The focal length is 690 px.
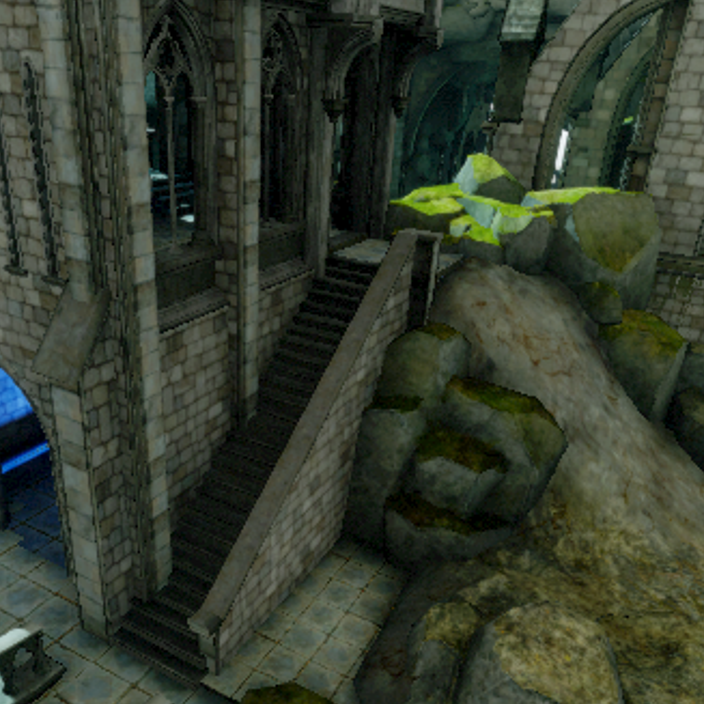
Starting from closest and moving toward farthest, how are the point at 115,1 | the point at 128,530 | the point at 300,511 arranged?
the point at 115,1
the point at 128,530
the point at 300,511

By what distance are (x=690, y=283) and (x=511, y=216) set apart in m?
6.67

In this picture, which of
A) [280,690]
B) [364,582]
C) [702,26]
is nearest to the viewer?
[280,690]

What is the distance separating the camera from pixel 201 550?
1410cm

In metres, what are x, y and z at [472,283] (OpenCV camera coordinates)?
(3.09, -1.71, 18.41)

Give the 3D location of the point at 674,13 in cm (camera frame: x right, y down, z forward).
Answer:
(889, -927, 2051)

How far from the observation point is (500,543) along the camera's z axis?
16.0 m

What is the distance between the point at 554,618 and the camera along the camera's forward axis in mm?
11912

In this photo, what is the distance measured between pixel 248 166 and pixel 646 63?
80.0 feet

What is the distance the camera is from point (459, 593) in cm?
1441

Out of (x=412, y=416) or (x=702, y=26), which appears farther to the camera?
(x=702, y=26)

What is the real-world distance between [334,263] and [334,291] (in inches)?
35.8

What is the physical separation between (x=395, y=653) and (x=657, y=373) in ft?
34.9

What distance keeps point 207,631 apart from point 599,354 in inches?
495

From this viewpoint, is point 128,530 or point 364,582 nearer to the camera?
point 128,530

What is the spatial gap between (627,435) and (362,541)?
7.23m

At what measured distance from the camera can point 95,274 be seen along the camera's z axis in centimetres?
1125

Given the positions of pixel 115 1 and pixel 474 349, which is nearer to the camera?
pixel 115 1

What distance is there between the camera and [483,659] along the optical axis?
456 inches

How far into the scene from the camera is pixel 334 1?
15.1m

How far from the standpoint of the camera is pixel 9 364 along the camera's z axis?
13782 millimetres

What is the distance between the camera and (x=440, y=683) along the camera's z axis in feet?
40.4

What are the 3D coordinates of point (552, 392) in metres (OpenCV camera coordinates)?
(4.91, 1.09, 17.37)
